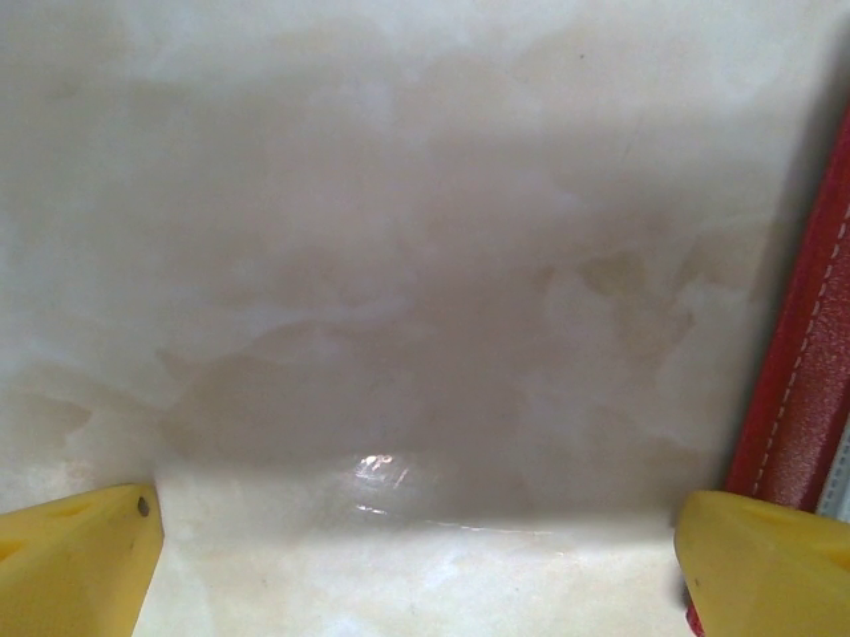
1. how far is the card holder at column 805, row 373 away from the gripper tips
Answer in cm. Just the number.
6.8
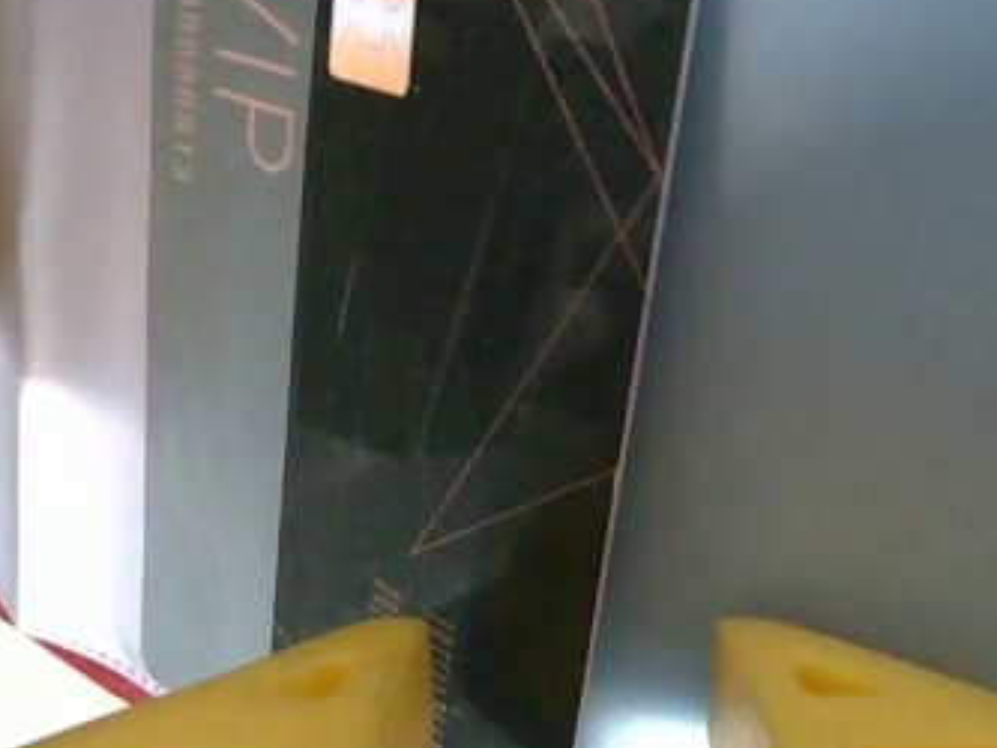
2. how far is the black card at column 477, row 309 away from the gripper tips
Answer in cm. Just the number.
3.0
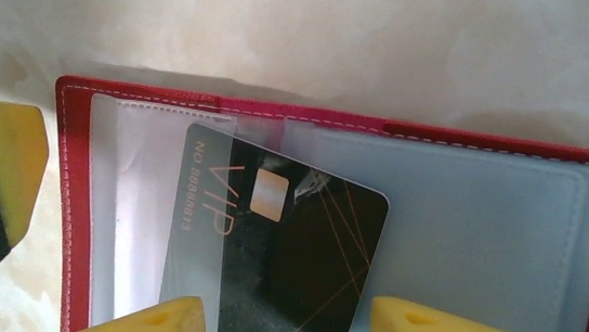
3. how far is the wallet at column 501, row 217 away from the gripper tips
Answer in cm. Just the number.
5.2
